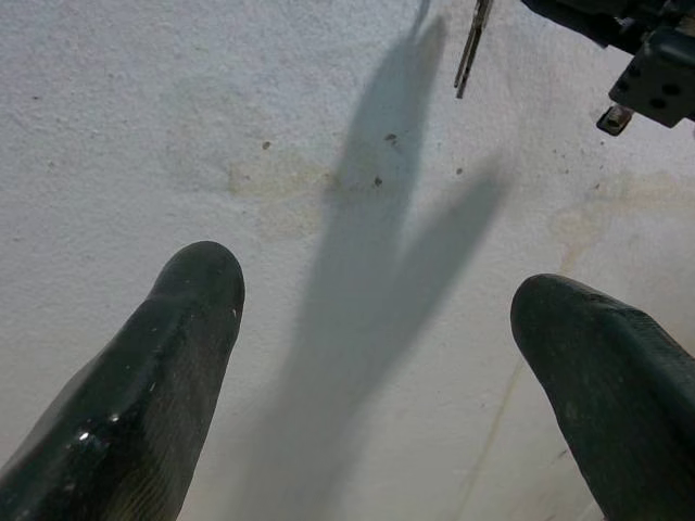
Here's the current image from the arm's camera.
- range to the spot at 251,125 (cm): 21.1
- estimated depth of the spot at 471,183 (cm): 26.9
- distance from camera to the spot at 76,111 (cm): 18.5
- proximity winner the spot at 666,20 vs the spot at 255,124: spot at 666,20
